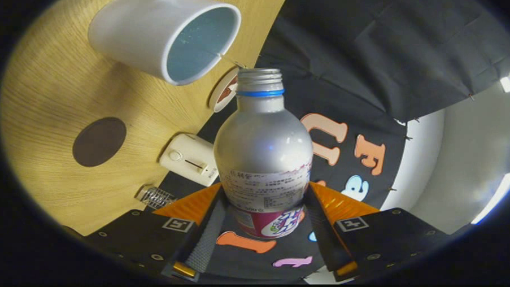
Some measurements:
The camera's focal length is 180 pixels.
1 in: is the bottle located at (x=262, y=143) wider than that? yes
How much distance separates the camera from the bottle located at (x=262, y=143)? The depth is 3.7 in.
